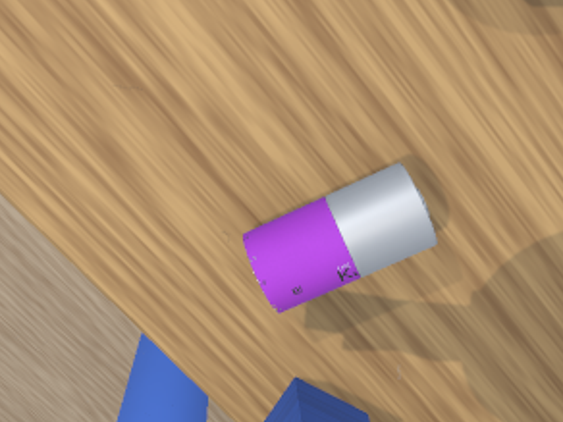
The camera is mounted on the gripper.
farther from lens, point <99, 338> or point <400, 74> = point <99, 338>
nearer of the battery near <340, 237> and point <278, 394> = battery near <340, 237>
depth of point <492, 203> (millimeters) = 221
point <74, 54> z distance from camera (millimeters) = 201
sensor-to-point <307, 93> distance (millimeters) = 208
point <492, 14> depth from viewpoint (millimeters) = 205
